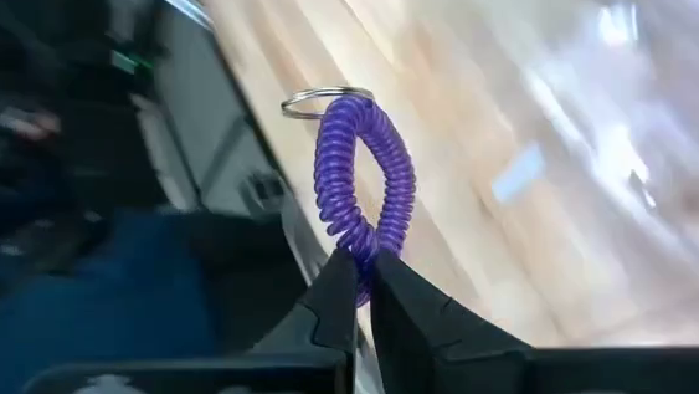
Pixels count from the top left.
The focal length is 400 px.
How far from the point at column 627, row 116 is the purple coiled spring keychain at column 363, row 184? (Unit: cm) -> 21.8 cm
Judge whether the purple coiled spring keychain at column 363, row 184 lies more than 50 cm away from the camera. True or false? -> false
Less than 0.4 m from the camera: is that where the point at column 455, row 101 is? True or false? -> true
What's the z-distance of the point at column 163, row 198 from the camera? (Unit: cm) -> 268.0 cm
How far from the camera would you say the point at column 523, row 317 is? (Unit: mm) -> 305 mm
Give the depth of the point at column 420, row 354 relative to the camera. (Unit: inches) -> 2.6 in
